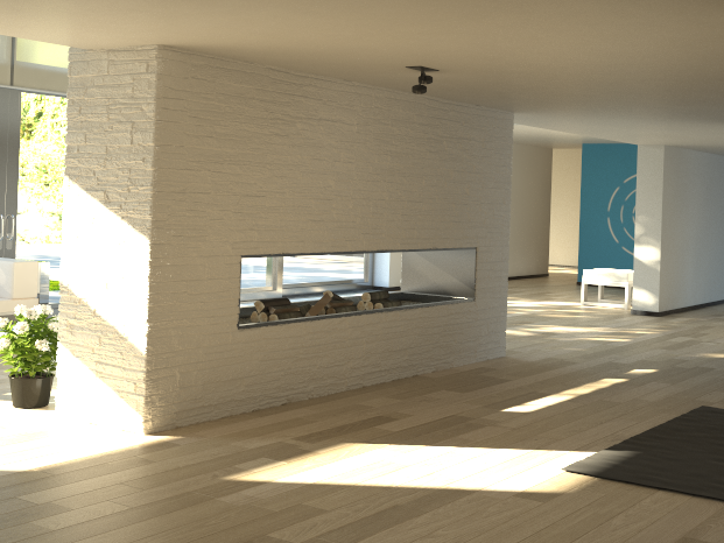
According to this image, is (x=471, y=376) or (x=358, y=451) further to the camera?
(x=471, y=376)

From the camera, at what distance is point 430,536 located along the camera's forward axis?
3.83 metres

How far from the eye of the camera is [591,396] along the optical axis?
664 cm

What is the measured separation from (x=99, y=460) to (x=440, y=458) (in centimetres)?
155

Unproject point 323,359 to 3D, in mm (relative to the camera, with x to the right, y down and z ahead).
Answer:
(-232, 536, 6419)

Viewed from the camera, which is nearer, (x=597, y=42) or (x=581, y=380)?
(x=597, y=42)

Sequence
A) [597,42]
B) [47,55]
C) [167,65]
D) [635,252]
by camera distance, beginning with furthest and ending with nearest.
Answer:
1. [635,252]
2. [47,55]
3. [167,65]
4. [597,42]

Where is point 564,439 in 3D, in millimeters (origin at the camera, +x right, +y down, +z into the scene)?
(1058, 876, 5410)

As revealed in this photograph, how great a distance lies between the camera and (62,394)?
566cm

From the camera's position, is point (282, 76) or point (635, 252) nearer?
point (282, 76)

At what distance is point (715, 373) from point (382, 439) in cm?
349

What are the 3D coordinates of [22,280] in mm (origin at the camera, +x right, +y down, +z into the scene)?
(-2555, 58, 8000)

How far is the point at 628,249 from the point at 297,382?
10.2m

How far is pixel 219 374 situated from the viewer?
18.7 feet

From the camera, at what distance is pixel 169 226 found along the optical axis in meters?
5.32

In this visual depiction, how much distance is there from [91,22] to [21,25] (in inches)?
15.3

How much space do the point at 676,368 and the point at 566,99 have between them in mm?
2355

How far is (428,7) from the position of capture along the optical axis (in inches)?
152

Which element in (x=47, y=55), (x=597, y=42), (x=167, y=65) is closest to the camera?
(x=597, y=42)

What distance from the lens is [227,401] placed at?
576 cm

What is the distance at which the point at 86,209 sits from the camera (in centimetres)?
552

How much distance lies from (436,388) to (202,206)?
2.16 meters

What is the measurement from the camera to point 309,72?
19.9 feet
